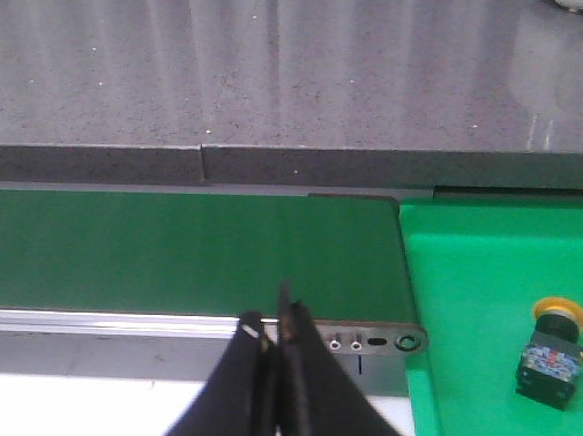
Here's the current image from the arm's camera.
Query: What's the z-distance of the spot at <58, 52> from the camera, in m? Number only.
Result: 0.756
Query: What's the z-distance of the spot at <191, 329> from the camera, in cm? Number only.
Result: 39.0
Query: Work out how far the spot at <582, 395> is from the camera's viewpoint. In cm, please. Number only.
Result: 41.8
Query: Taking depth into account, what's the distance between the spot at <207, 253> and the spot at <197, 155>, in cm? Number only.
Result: 13.0
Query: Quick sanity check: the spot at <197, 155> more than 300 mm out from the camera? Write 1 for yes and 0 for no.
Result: 1
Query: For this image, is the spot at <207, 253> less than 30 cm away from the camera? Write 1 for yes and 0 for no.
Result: 0
